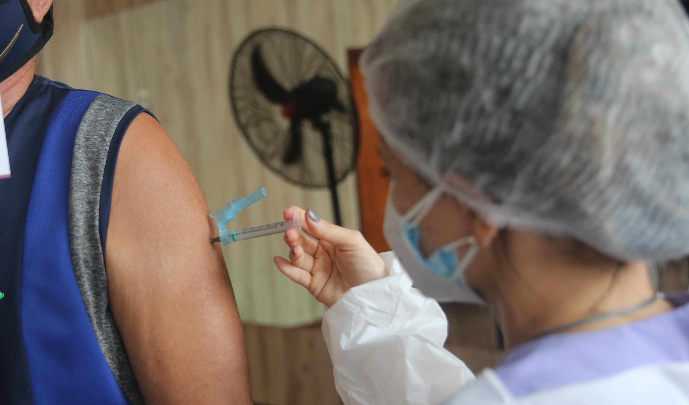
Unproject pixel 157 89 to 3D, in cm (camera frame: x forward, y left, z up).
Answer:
(519, 108, 65)

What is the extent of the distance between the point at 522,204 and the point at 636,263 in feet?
0.51

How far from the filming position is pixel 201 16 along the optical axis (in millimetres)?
4870

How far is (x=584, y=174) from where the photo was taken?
0.75m

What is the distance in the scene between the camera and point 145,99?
17.3ft

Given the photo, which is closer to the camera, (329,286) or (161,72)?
(329,286)

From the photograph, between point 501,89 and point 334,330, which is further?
point 334,330

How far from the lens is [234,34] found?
4688 mm

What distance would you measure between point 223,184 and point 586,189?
425 centimetres

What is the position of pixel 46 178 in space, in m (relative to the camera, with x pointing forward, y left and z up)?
(0.97, 0.33, 0.03)

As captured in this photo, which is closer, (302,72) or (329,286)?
(329,286)

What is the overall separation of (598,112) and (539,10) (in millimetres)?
92

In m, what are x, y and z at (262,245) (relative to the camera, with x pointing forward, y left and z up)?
(4.79, 0.44, -0.23)

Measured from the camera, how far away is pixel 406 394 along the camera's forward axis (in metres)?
1.08

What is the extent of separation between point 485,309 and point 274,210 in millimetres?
1669

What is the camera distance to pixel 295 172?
13.4 ft

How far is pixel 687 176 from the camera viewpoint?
2.59 feet

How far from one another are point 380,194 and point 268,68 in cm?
74

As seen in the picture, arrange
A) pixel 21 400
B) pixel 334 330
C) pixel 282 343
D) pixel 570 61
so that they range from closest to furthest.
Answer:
1. pixel 570 61
2. pixel 21 400
3. pixel 334 330
4. pixel 282 343

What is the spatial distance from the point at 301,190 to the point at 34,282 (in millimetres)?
3648

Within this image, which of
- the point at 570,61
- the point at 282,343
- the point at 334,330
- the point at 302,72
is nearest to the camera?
the point at 570,61

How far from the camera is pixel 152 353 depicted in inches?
38.0

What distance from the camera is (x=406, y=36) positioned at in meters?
0.80
